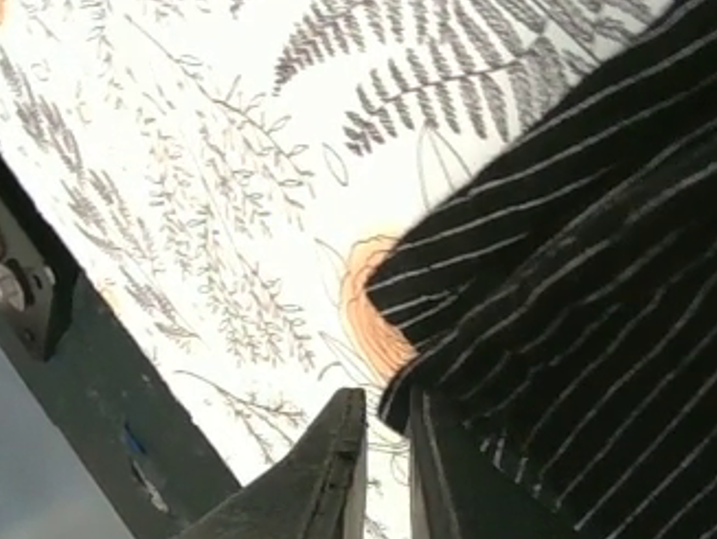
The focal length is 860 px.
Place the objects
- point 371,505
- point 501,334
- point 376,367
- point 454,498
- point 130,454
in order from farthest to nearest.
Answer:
point 130,454 > point 371,505 > point 376,367 > point 501,334 > point 454,498

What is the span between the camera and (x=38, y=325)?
329mm

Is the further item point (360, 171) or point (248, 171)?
point (248, 171)

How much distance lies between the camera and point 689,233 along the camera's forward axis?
0.356ft

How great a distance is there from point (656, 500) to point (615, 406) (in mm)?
17

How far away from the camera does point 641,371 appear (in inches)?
4.80

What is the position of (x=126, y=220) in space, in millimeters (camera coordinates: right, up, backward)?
(-67, 14, -251)

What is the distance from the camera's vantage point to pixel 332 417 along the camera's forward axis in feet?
0.41

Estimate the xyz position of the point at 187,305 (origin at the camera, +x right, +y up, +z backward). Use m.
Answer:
(-0.048, -0.010, -0.244)

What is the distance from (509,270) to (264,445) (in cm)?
12.9

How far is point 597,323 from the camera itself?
0.403 ft

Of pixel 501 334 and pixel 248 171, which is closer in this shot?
pixel 501 334

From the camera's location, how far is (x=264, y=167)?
0.628 feet

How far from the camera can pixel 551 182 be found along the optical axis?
0.415ft

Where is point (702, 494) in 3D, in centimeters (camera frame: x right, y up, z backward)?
(5.1, -3.3, -12.3)

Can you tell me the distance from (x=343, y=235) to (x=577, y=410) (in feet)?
0.23

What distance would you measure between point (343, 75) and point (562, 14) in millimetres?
50

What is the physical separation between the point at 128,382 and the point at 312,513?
22.5 cm

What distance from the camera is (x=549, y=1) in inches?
4.91

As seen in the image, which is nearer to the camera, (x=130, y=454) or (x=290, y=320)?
(x=290, y=320)

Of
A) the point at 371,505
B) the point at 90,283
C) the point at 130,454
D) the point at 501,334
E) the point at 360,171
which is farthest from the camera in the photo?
the point at 130,454

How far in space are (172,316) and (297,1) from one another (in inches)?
4.72

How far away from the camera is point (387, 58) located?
152 millimetres
